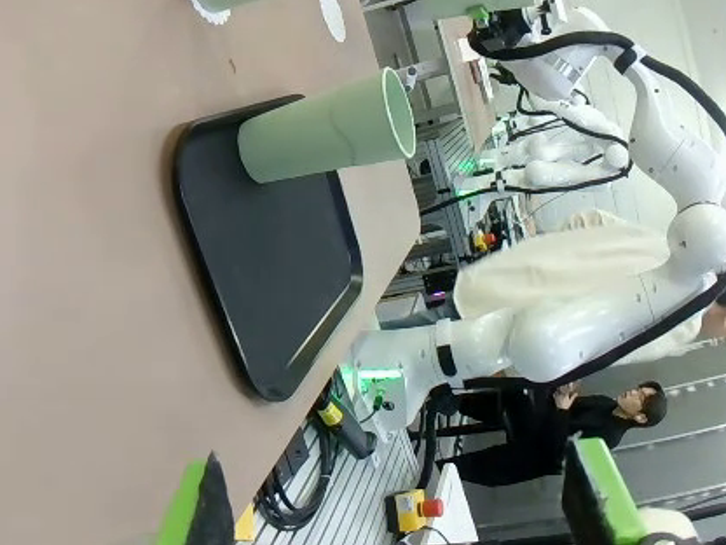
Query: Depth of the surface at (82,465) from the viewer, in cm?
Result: 35.2 cm
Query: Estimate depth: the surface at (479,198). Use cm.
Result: 254.8 cm
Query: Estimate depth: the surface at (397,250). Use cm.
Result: 102.2 cm
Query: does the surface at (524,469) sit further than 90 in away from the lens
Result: yes
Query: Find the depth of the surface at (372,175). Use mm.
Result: 977 mm
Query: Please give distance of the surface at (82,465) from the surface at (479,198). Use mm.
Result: 2327 mm
